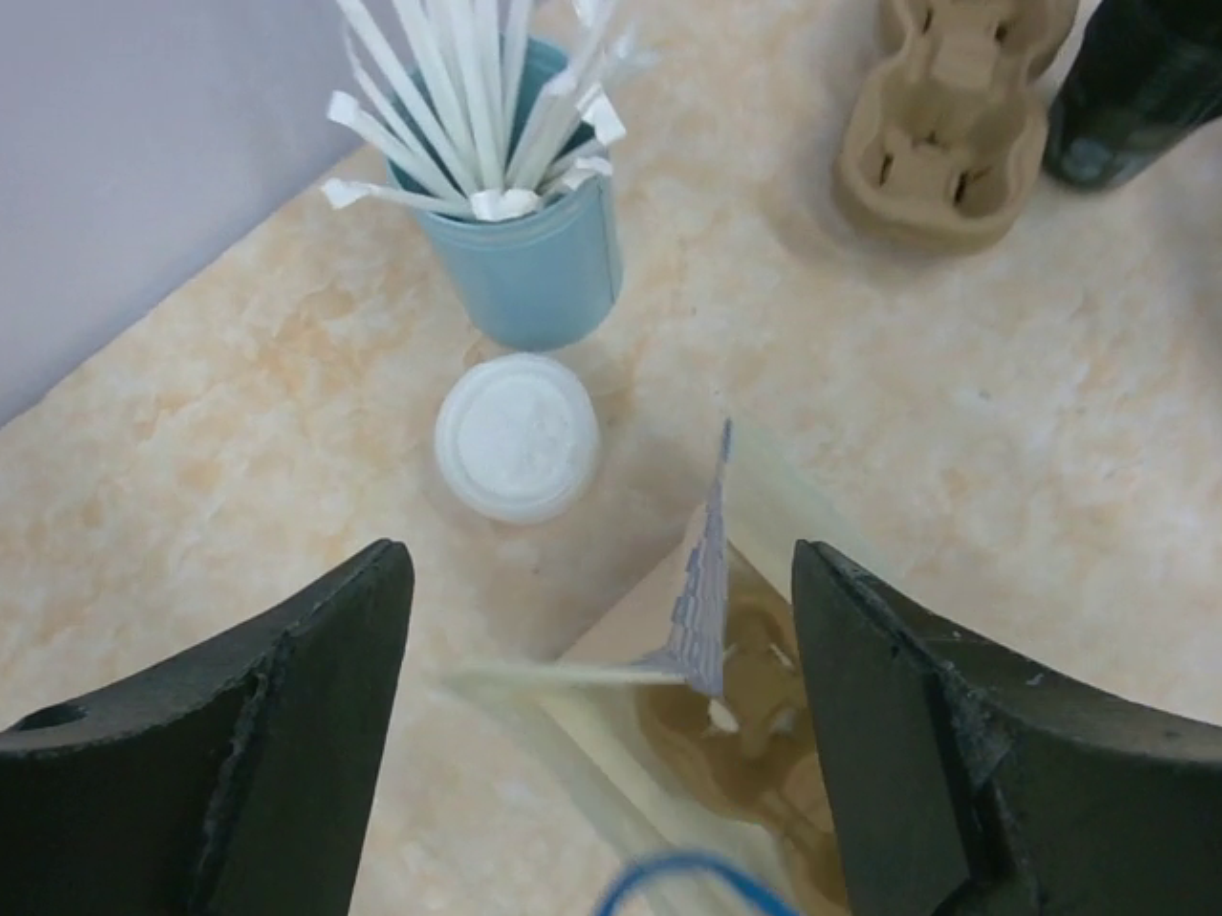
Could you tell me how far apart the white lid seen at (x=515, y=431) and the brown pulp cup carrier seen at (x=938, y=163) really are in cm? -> Best guess: 29.8 cm.
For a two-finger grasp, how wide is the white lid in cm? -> My estimate is 9.2 cm.
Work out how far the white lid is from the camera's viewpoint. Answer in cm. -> Somewhere near 46.6 cm.
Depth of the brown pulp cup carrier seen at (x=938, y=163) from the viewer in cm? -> Around 49.1 cm.
